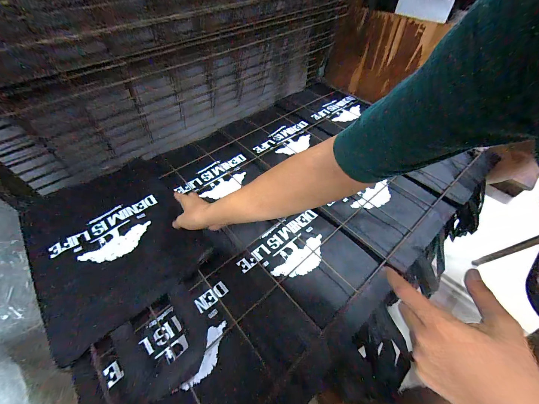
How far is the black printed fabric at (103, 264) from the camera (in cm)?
51.6
